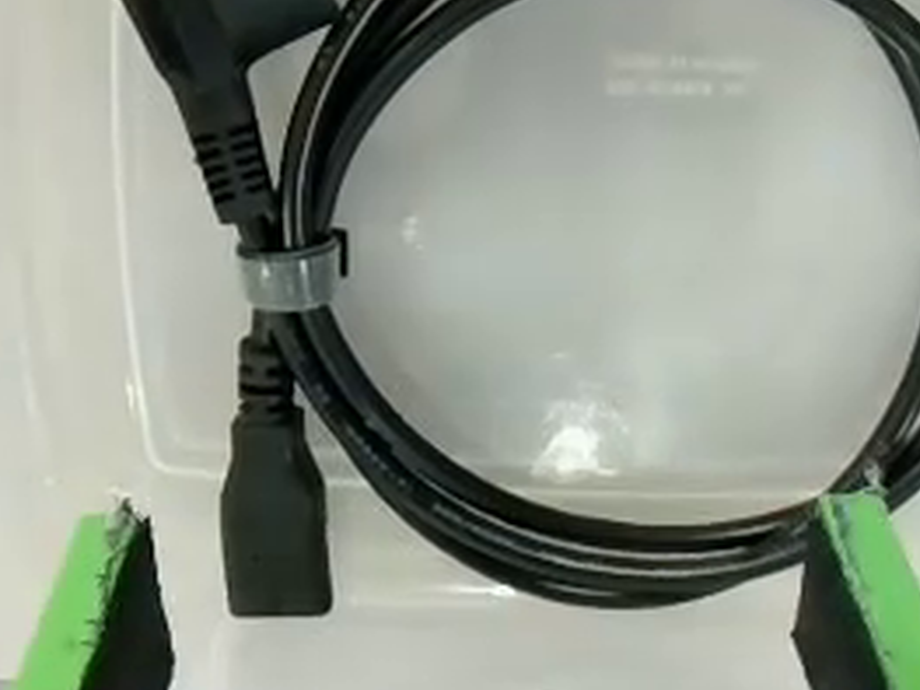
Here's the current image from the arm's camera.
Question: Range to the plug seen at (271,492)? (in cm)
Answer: 26.2 centimetres.

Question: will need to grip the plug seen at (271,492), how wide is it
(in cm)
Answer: About 2.0 centimetres.

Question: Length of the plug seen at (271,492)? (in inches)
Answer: Somewhere around 2.4 inches.

